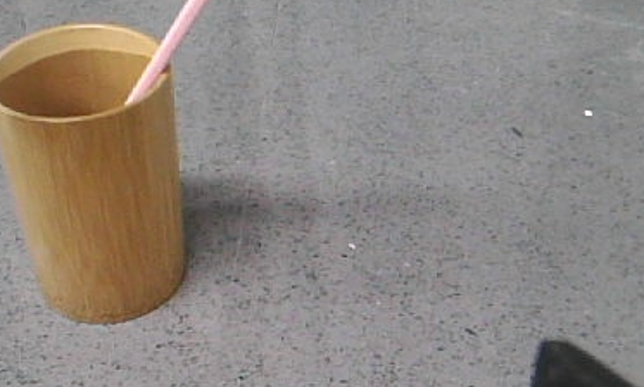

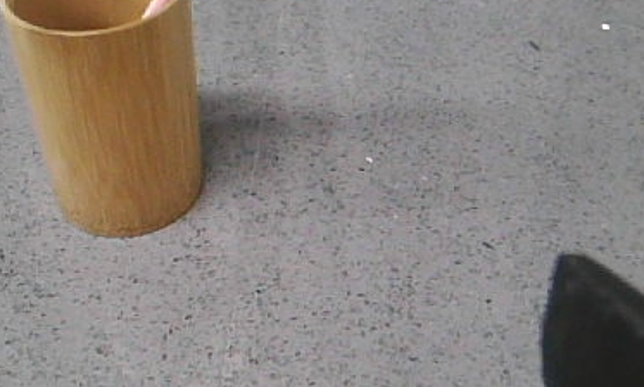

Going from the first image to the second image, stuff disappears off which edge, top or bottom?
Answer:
Top
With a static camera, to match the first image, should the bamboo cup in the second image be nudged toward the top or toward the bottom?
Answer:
Toward the bottom
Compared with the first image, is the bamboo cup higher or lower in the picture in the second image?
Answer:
Higher
